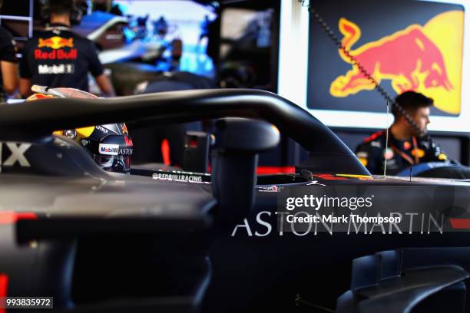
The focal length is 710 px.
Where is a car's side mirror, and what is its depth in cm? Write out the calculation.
Location: (238, 166)
Opposite edges: (223, 228), (248, 120)
Size in the image = sqrt((248 - 223)**2 + (228 - 120)**2) = 111 px
Actual size ~ 27.3 cm
Distance from the camera = focal length * actual size / size in the image = 710 * 27.3 / 111 = 174.6 cm
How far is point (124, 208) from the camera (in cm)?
167.8
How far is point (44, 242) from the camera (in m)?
1.674
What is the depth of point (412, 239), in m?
2.038
